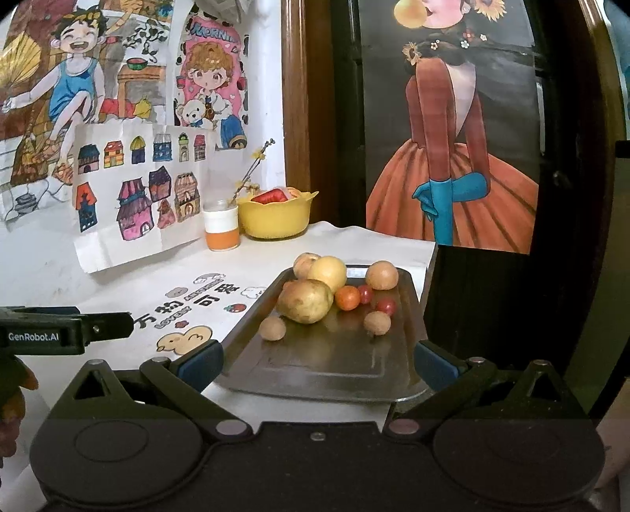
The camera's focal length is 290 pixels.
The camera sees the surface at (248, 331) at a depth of 323 millimeters.
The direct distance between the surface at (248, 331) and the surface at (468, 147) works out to 860 millimeters.
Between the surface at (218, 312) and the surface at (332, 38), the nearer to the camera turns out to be the surface at (218, 312).
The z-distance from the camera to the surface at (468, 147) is 788 millimeters.
